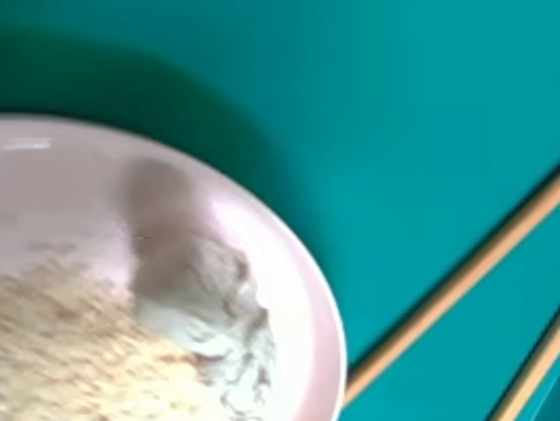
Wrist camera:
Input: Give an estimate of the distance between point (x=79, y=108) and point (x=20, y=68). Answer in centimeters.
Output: 1.8cm.
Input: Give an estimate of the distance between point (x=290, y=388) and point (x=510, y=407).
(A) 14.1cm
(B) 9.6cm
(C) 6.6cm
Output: B
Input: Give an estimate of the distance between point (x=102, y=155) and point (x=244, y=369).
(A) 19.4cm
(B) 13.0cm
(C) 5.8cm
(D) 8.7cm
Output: D
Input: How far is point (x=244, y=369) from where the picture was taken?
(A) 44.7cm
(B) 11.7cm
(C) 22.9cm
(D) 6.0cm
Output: C
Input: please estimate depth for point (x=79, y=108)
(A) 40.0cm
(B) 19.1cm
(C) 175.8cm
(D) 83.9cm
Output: B
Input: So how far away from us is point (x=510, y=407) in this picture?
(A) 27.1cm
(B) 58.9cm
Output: A
